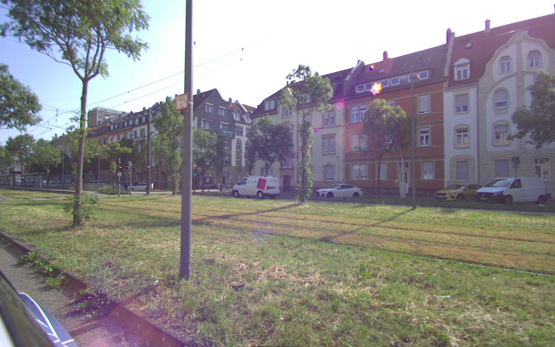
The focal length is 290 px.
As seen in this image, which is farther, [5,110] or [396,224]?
[5,110]

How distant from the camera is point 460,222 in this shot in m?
9.44

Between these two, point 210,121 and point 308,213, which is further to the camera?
point 210,121

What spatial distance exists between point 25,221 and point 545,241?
573 inches

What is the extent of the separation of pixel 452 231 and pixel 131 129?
79023 millimetres

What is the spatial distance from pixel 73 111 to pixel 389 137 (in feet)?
86.2

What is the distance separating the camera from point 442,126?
30096 mm

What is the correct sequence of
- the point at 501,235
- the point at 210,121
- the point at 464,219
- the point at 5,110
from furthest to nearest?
the point at 210,121, the point at 5,110, the point at 464,219, the point at 501,235

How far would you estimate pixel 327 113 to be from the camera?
3865cm

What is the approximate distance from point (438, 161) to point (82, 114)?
31.9 meters

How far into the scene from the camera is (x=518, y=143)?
1032 inches

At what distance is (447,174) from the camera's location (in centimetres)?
2975

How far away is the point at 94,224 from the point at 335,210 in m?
9.37

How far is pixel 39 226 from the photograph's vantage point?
25.1ft

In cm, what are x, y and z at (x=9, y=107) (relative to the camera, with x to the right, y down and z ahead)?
(-1418, -338, 1551)

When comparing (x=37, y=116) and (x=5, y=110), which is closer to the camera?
(x=5, y=110)

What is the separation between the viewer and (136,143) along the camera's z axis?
69.9 m

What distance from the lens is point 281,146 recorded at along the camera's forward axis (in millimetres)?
32367

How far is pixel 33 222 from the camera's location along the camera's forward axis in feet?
29.6

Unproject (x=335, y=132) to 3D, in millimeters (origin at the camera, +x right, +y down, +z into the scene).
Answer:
(8131, -5131, 37781)

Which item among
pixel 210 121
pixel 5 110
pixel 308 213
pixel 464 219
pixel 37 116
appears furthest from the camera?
pixel 210 121

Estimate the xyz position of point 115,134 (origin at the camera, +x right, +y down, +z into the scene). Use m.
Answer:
(-43.56, -10.32, 79.64)

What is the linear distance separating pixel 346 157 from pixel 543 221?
27.5 metres
